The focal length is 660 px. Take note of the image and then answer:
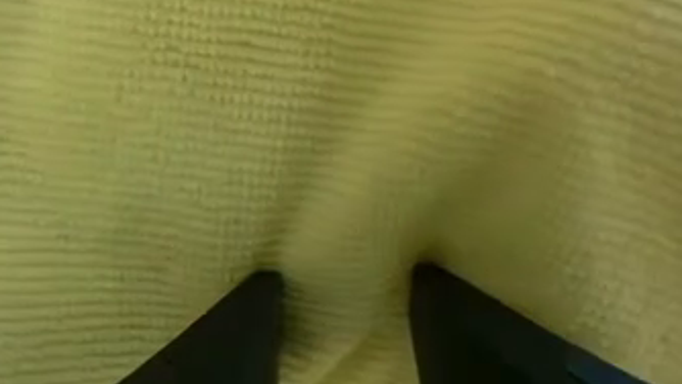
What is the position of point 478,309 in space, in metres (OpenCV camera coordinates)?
(0.018, 0.015, 0.089)

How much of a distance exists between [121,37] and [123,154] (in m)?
0.016

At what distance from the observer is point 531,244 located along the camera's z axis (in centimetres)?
9.8

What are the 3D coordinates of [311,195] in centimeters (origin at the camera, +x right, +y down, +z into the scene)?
(-0.5, 0.0, 10.0)

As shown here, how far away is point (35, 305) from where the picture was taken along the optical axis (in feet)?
0.308

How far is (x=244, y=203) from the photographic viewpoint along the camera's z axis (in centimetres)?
9.8

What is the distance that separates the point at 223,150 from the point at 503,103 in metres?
0.040

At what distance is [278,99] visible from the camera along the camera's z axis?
0.309 feet

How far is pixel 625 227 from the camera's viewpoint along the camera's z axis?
9.6 centimetres

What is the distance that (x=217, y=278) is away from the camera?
0.333 feet

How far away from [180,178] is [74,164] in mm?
15

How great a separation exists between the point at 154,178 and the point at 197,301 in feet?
0.070

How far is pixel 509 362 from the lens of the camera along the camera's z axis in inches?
2.90

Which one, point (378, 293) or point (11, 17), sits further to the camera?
point (378, 293)

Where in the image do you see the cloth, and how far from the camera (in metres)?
[333,115], 0.097 metres

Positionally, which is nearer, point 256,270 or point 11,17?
point 11,17

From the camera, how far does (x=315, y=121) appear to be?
0.318ft
